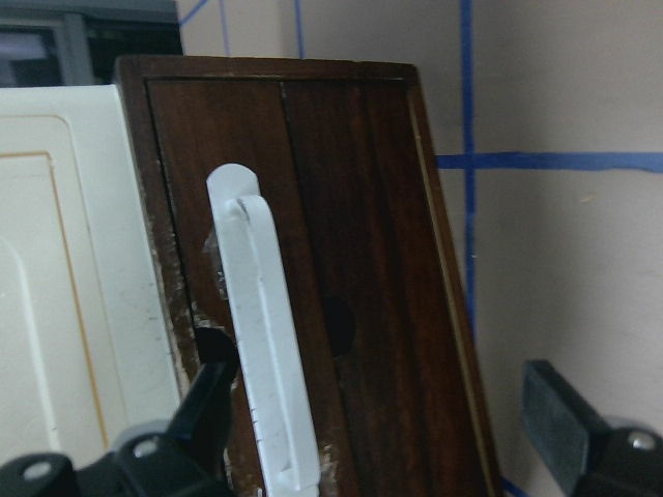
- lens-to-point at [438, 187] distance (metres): 0.355
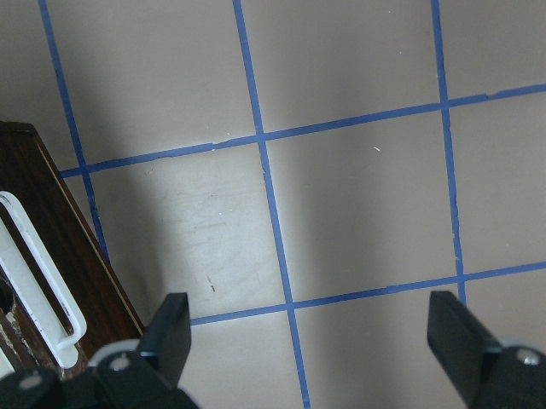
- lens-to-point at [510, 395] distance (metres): 0.081
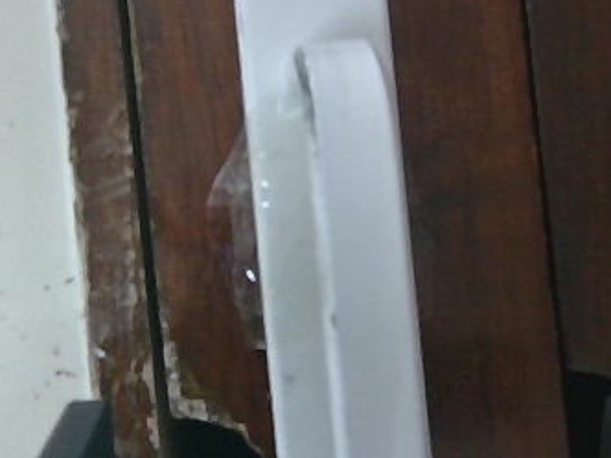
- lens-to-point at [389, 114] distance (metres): 0.136
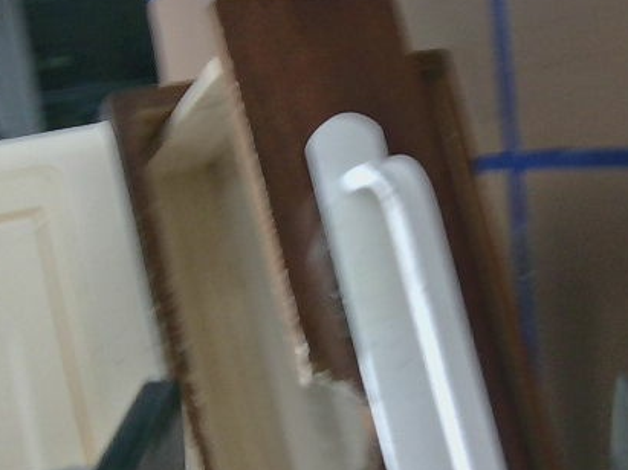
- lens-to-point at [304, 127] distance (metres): 0.227
